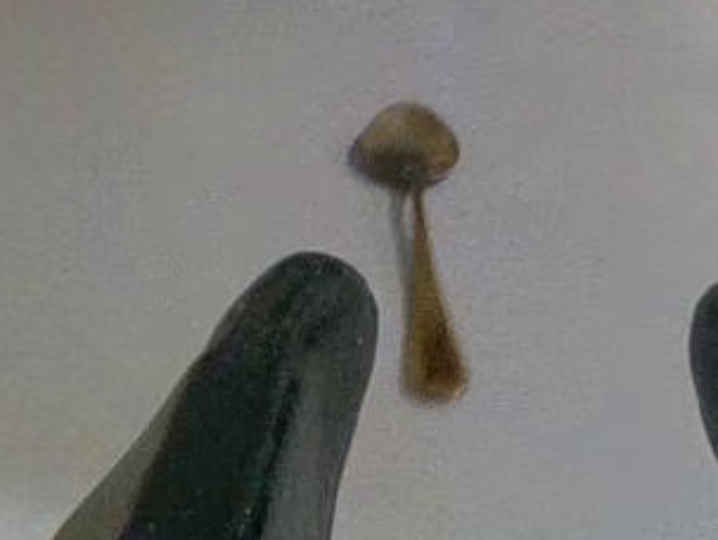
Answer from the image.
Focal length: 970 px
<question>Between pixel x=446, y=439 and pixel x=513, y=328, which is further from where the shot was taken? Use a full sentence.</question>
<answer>Looking at pixel x=513, y=328 and pixel x=446, y=439, the one further back is pixel x=513, y=328.</answer>
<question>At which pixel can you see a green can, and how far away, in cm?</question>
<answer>This photo doesn't show any green can.</answer>
